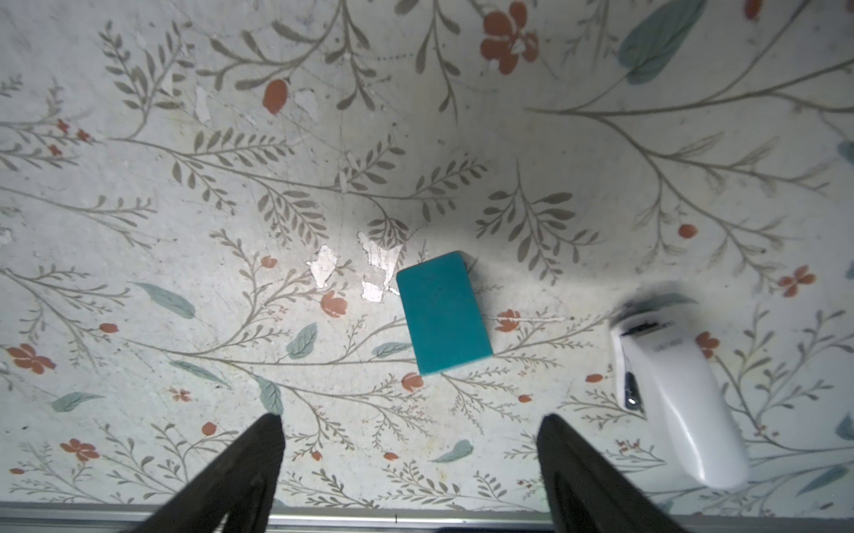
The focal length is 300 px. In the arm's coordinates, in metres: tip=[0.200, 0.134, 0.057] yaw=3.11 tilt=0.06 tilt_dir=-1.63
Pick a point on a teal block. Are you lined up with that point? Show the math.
Teal block: pixel (449, 336)
Going straight down, the gripper lands at: (408, 328)
Error right in the picture ≈ 0.016 m
Error up in the picture ≈ 0.012 m, after correcting for the viewing angle (in raw pixels, the point is below the landing spot)
Picture right, in the arm's axes = (cos(yaw), sin(yaw)) = (cos(3.11), sin(3.11)) = (-1.000, 0.032)
Picture up, in the arm's axes = (-sin(yaw), cos(yaw)) = (-0.032, -1.000)
Move = error right · picture right + error up · picture up = 0.016 · (-1.000, 0.032) + 0.012 · (-0.032, -1.000) = (-0.016, -0.011) m
New position = tip + move = (0.200, 0.134) + (-0.016, -0.011) = (0.184, 0.123) m
Distance to move = √((-0.016)² + (-0.011)²) = 0.019 m
Lined up (within 0.02 m)? 0.019 < 0.02, so yes
